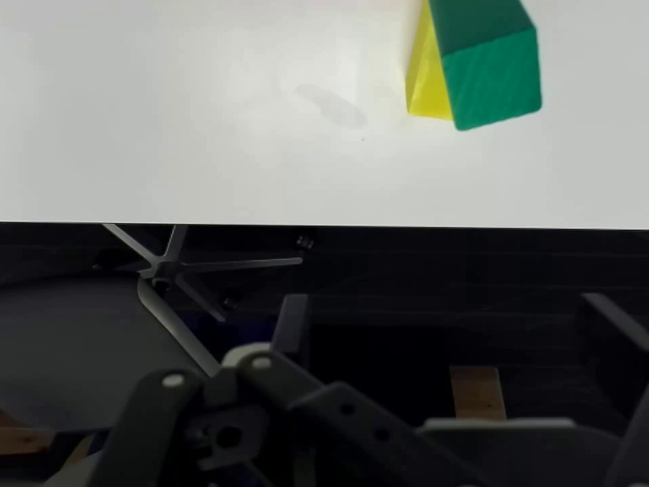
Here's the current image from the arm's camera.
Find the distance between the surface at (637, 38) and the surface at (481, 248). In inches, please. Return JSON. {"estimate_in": 44.8}
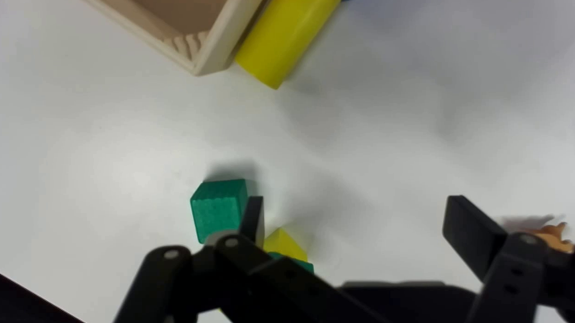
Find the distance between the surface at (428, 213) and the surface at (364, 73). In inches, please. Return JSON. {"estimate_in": 4.1}
